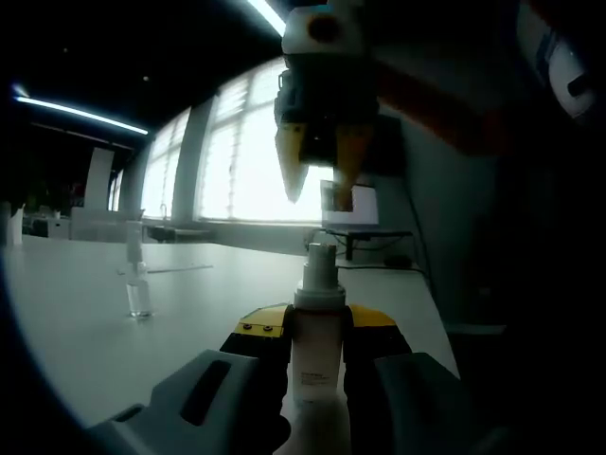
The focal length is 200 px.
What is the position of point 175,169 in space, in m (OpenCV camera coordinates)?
(-2.062, -0.774, 2.673)

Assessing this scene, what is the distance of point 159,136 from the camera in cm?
322.7

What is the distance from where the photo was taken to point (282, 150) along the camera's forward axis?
125 millimetres

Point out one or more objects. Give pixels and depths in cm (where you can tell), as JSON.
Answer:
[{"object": "white pump bottle", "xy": [315, 331], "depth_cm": 9.3}, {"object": "small clear cap", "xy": [140, 301]}]

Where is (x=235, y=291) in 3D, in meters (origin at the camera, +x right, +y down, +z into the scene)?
(-0.138, 0.145, 0.364)

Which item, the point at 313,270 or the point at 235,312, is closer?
the point at 313,270

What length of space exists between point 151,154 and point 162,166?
91.3 cm

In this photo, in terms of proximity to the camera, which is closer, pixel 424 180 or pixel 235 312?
pixel 235 312

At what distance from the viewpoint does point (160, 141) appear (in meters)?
3.18

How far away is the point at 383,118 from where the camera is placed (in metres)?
1.00

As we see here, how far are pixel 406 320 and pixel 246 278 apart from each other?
380 millimetres

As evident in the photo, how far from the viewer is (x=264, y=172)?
1.80 meters

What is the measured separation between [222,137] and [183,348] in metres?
2.48

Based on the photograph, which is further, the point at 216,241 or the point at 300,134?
the point at 216,241

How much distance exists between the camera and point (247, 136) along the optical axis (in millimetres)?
1966

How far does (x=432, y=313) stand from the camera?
238mm

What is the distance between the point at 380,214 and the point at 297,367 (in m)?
1.00

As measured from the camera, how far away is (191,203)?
2.30m
